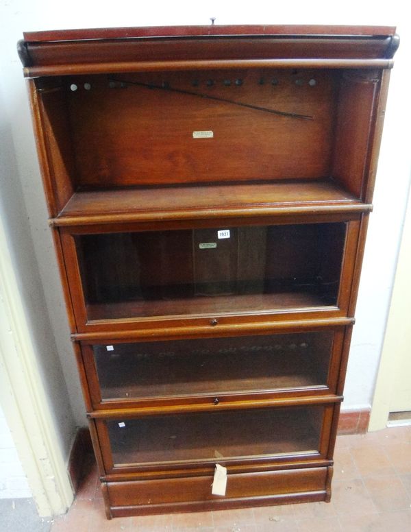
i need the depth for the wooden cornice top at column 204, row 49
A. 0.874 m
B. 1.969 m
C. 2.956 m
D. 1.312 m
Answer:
D
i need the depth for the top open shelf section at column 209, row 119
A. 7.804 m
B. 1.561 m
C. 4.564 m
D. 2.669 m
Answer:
B
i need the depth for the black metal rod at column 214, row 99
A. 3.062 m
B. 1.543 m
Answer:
B
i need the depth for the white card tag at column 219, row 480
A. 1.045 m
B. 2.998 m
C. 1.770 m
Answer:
C
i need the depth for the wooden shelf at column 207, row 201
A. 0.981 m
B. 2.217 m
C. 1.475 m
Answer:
C
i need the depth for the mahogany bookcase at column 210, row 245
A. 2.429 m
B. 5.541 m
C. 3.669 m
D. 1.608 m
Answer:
D
